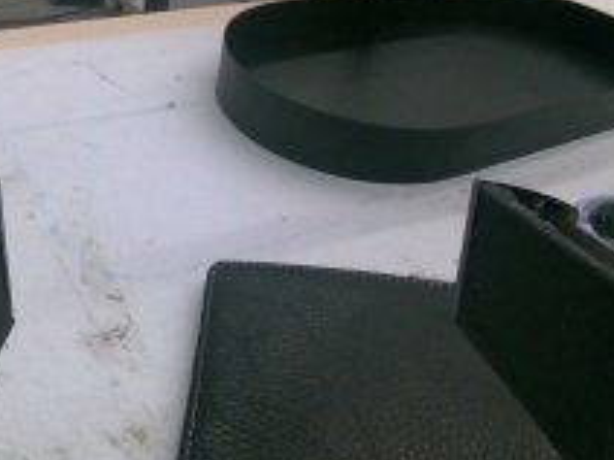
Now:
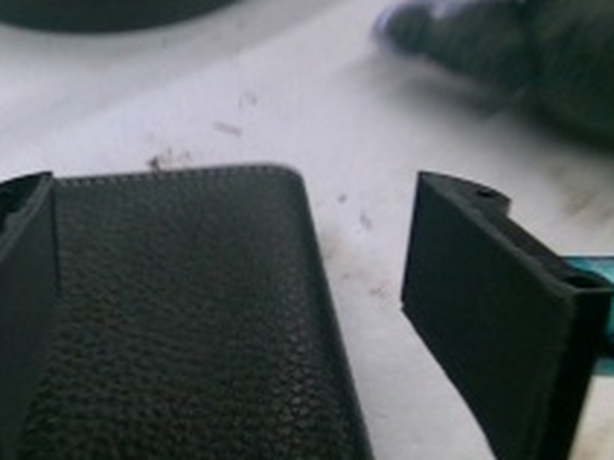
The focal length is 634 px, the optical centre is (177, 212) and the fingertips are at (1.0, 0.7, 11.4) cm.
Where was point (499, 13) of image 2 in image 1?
out of view
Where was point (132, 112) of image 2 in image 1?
[391, 238]
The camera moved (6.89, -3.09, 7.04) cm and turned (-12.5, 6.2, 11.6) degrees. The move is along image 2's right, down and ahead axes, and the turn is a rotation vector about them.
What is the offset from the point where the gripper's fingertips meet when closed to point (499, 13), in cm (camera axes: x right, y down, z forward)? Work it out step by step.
In image 1: out of view, so can't triangulate
Depth by eye ≈ 18.0 cm
Right of the camera = (x − centre x) × depth / focal length = (499 − 177) × 18.0 / 634 = 9.1 cm
Down from the camera = (y − centre y) × depth / focal length = (13 − 212) × 18.0 / 634 = -5.6 cm
Offset = (right, down, depth) − fingertips = (9.1, -5.6, 18.0) − (1.0, 0.7, 11.4) = (8.1, -6.3, 6.6) cm
Would the fingertips close on that exact spot? no
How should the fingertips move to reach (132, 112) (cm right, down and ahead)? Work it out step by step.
In image 1: (391, 238)
Lens distortion: small
Corrected for the turn = (391, 238) rotated by (12.5, -6.2, -11.6) degrees = (308, 64)
Parallax in x = 308 − 132 = 176 px
Pixels from centre = 308 − 177 = 131 px
Depth = (focal length × move right − pixels from centre × move ahead) / parallax = (634 × 6.89 − 131 × 7.04) / 176 = (4368.26 − 922.24) / 176 = 3446.02 / 176 = 19.6 cm
Right of the camera = (x − centre x) × depth / focal length = (132 − 177) × 19.6 / 634 = -1.4 cm
Down from the camera = (y − centre y) × depth / focal length = (112 − 212) × 19.6 / 634 = -3.1 cm
Offset = (right, down, depth) − fingertips = (-1.4, -3.1, 19.6) − (1.0, 0.7, 11.4) = (-2.4, -3.8, 8.2) cm
Would the fingertips close on that exact spot? no
